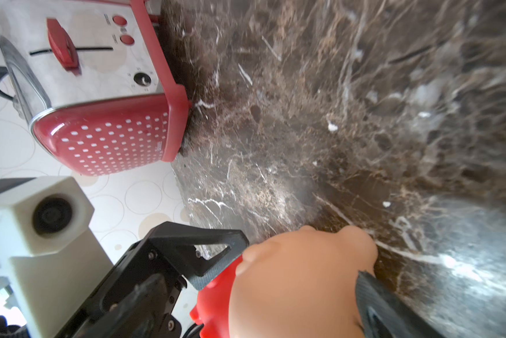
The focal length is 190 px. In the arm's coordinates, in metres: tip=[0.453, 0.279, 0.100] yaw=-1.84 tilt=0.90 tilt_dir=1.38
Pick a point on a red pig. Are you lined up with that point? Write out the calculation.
Red pig: at (214, 307)
Going straight down, the gripper lands at: (353, 209)
Offset right in the image ≈ -0.085 m
Offset up in the image ≈ -0.148 m
Image right, in the arm's axes = (cos(yaw), sin(yaw)) = (cos(-1.84), sin(-1.84)) = (-0.266, -0.964)
Image up, in the arm's axes = (-sin(yaw), cos(yaw)) = (0.964, -0.266)
Move = offset right × image right + offset up × image up = -0.085 × (-0.266, -0.964) + (-0.148) × (0.964, -0.266) = (-0.120, 0.121) m
New position = tip + move = (0.453, 0.279) + (-0.120, 0.121) = (0.333, 0.400) m
Length of the move = √((-0.120)² + 0.121²) = 0.170 m
Lined up (within 0.02 m)? 0.170 ≥ 0.02, so no
